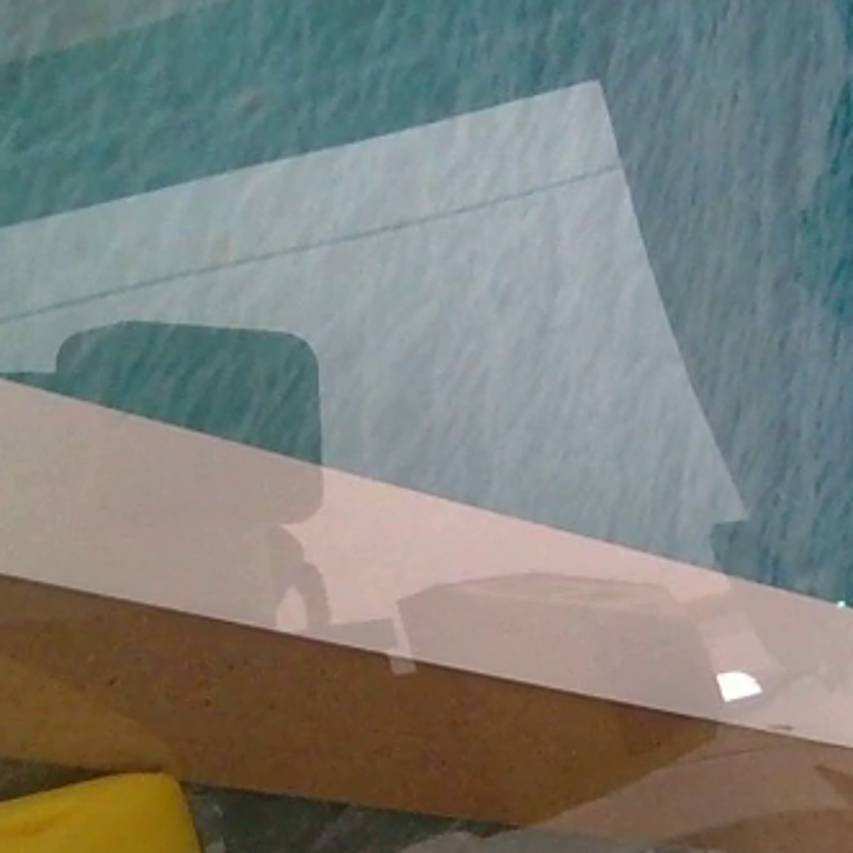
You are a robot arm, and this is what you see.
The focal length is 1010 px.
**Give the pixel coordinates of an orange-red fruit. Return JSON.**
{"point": null}

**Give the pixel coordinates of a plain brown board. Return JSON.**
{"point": [258, 712]}

